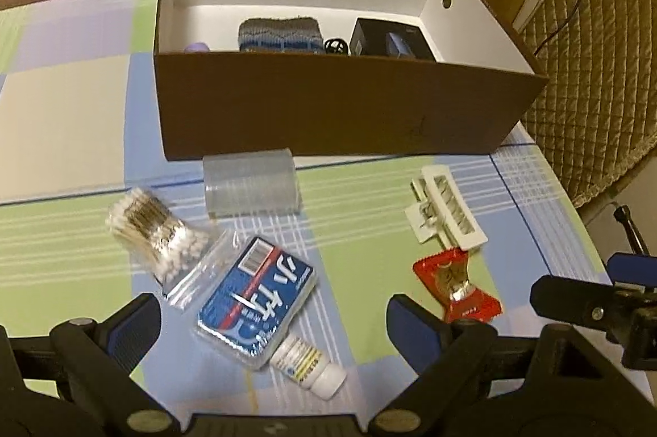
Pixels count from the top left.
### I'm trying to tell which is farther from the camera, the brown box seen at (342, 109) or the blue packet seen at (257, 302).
the brown box

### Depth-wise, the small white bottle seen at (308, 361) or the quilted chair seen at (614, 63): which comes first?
the small white bottle

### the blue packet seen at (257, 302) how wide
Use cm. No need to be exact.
5 centimeters

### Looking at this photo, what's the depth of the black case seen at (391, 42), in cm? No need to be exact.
42 centimeters

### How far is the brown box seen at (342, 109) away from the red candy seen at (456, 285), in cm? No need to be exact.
16 centimeters

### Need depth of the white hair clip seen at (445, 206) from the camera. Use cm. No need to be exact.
34 centimeters

